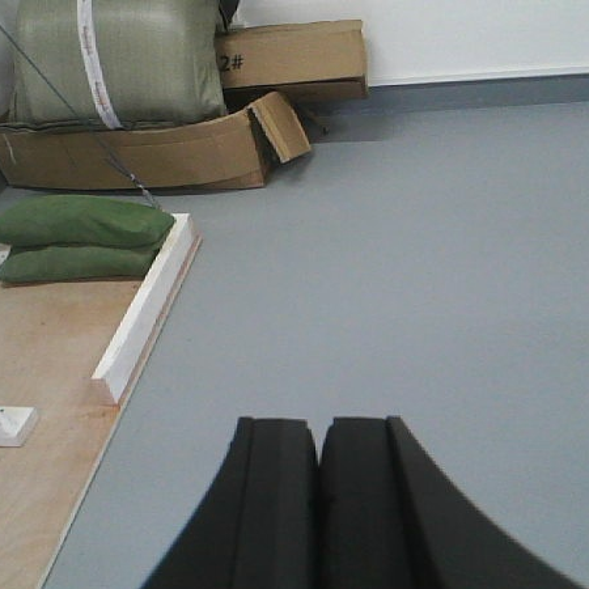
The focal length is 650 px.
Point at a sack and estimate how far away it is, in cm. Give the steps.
Position in the image: (126, 62)
Endpoints: (15, 64), (215, 64)
Span in the image = 215 - 15 = 200 px
Physical span ~ 58.7 cm
Depth = focal length * physical span / span in the image = 650 * 58.7 / 200 = 190.8 cm
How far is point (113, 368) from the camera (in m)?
1.371
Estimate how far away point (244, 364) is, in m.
1.471
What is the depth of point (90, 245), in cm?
172.1
